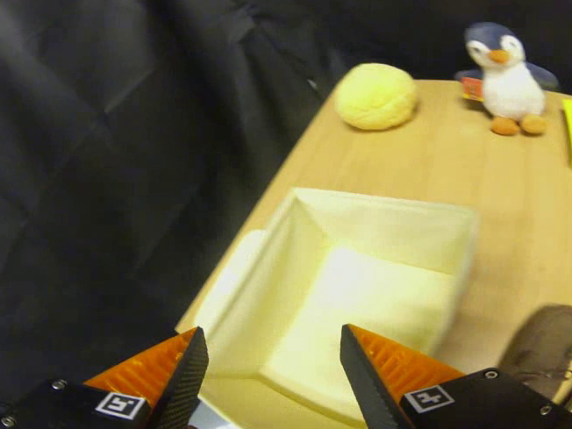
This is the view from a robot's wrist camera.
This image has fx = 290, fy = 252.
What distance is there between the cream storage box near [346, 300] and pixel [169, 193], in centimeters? Roughly 60.6 centimeters.
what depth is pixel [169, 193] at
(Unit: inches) About 30.0 inches from the camera.
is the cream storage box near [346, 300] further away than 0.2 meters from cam Yes
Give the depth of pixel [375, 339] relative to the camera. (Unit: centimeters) Estimated at 12.3 centimeters.
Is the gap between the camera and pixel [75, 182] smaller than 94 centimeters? Yes
